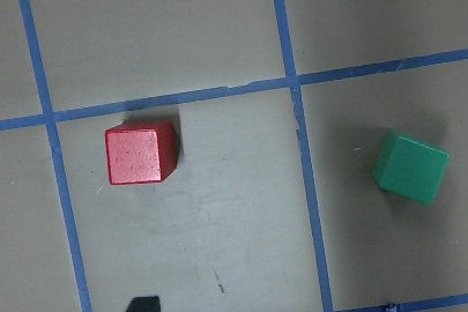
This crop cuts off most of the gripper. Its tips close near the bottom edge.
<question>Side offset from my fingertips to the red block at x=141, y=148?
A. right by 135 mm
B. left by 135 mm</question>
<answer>B</answer>
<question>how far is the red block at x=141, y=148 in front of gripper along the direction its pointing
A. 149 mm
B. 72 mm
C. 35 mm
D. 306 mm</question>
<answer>D</answer>
